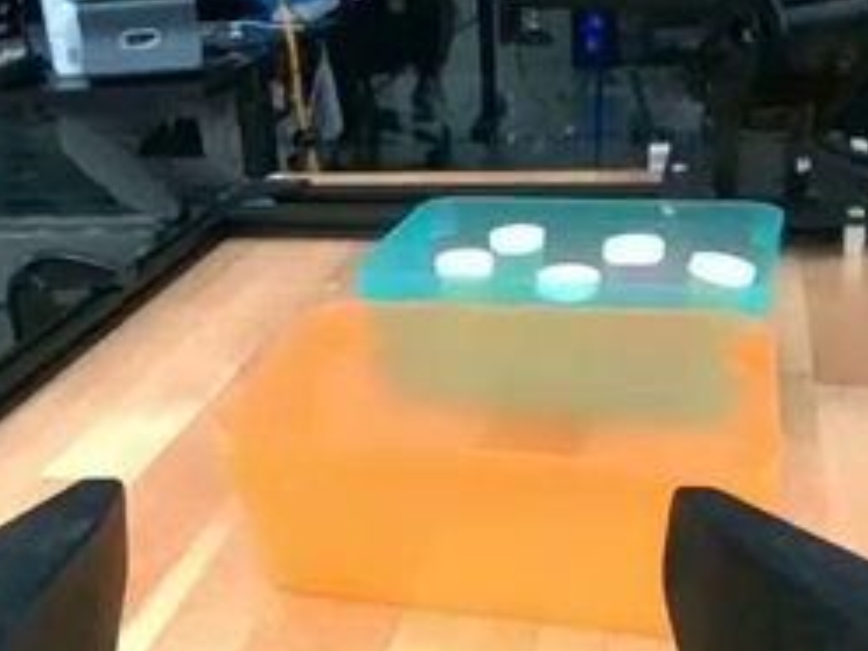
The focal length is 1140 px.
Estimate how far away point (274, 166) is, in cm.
222.2
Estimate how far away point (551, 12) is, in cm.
119.8
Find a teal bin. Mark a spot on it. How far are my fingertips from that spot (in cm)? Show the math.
Where the fingertips would meet: at (405, 544), depth: about 11.0 cm
Teal bin: at (614, 253), depth: about 53.4 cm
Forward = object depth - fingertip depth = 53.4 - 11.0 = 42.4 cm
Right of the fingertips: about 13.8 cm
Down from the fingertips: about -6.2 cm
Total distance = sqrt(forward^2 + right^2 + down^2) = sqrt(42.4^2 + 13.8^2 + (-6.2)^2) = 45.0 cm
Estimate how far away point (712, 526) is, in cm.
9.6
